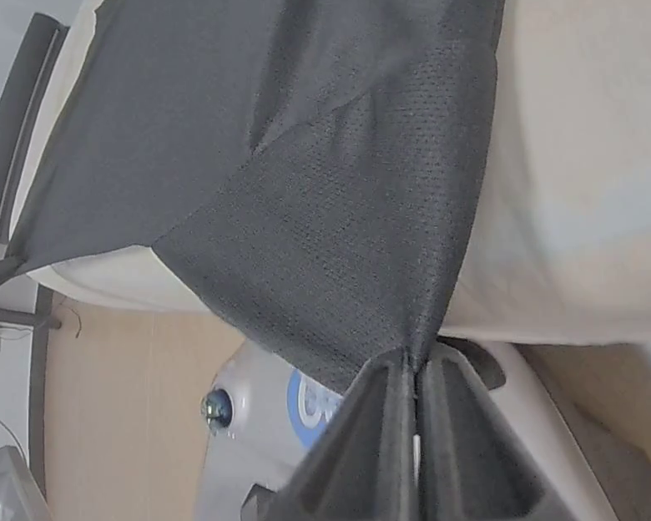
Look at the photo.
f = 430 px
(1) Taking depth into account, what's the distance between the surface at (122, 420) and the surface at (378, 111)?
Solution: 1.55 metres
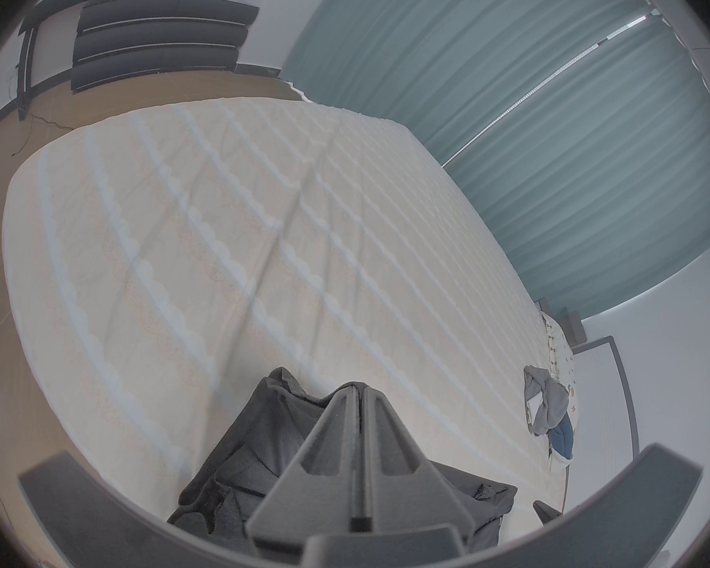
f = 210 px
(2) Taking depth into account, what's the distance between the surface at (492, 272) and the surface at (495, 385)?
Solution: 0.48 metres
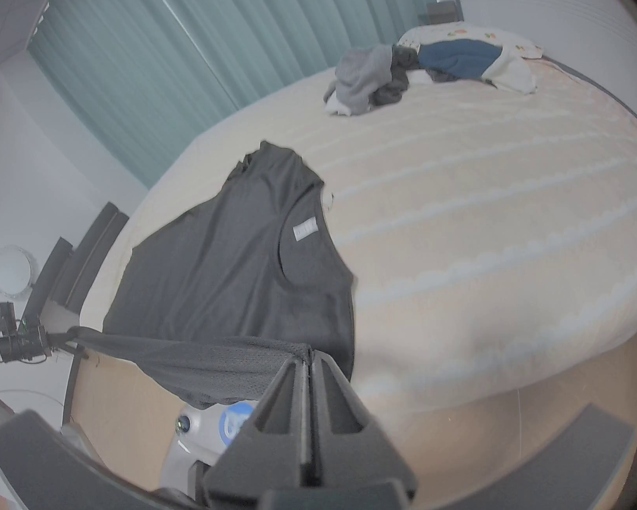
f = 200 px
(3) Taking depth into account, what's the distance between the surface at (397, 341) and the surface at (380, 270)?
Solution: 0.07 metres
